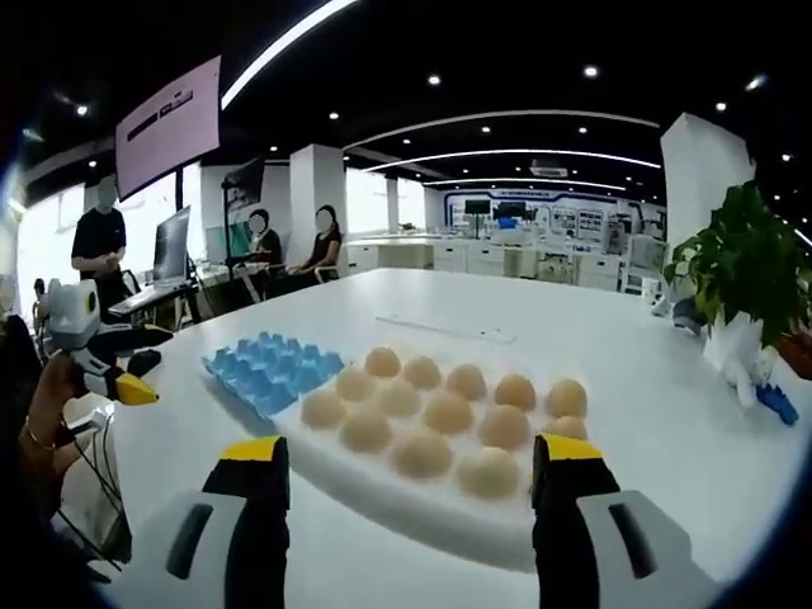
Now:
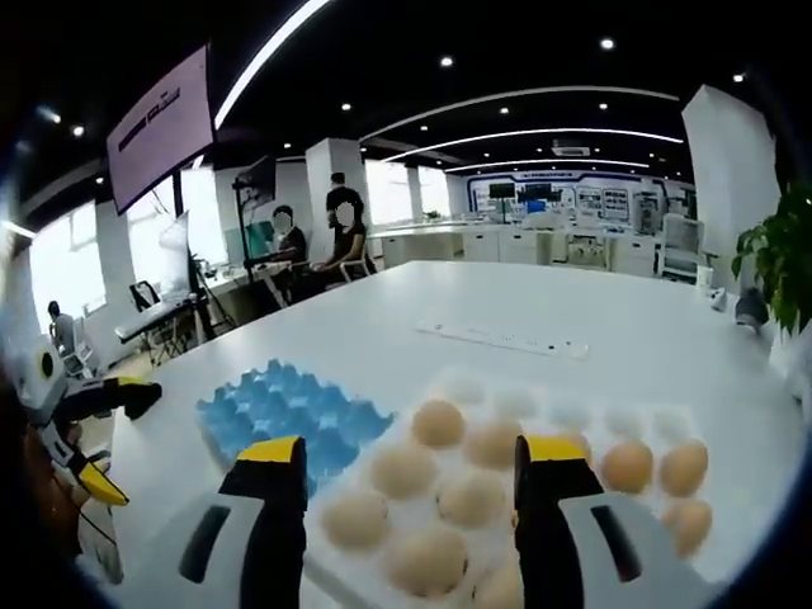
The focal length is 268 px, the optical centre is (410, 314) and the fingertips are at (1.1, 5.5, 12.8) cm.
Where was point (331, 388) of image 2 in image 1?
[310, 347]
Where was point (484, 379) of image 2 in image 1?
[426, 349]
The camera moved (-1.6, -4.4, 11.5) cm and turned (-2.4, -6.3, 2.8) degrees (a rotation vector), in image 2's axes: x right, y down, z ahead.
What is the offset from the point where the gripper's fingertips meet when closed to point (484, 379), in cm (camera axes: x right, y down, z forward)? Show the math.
Same point in image 1: (426, 349)
Lens distortion: too large to triangulate
Depth by eye ≈ 27.1 cm
Right of the camera ≈ 7.8 cm
Down from the camera ≈ 6.9 cm
From the fingertips = (right, down, depth) − fingertips = (7.8, 6.9, 27.1) − (1.1, 5.5, 12.8) = (6.7, 1.4, 14.3) cm
If I closed now, would that point be between the fingertips? no
